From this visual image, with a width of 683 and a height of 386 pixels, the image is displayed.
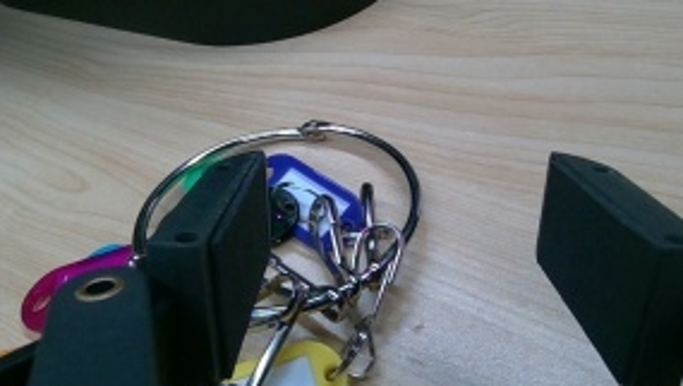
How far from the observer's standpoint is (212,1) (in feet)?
0.77

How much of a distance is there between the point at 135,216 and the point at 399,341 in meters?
0.10

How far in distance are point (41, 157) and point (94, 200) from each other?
4.3 cm

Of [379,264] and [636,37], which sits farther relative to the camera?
[636,37]

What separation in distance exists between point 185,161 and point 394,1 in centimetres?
13.4

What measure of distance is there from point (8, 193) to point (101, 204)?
43mm

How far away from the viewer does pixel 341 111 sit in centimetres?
20.4

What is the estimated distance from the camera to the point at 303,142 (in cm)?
19.5

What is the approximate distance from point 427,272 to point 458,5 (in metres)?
0.15

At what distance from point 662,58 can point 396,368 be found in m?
0.16

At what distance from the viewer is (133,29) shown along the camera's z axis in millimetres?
273

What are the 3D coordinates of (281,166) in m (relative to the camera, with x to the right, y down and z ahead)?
(-0.020, -0.009, 0.178)

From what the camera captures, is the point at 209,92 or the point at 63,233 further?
the point at 209,92

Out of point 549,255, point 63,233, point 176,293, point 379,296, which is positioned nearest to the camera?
point 176,293

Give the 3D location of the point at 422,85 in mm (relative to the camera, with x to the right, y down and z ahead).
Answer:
(33, -44, 208)

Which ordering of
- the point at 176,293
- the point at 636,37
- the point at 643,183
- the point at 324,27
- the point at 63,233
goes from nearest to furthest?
the point at 176,293, the point at 643,183, the point at 63,233, the point at 636,37, the point at 324,27

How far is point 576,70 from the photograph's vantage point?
199 millimetres

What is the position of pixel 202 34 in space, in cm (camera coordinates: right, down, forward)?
(-6.6, -7.6, 25.0)

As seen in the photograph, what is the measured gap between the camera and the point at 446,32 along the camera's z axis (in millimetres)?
231

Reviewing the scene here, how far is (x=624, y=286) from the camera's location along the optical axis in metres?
0.07

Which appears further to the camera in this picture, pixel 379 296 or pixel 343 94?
pixel 343 94

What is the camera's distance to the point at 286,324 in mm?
128

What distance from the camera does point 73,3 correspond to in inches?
11.12
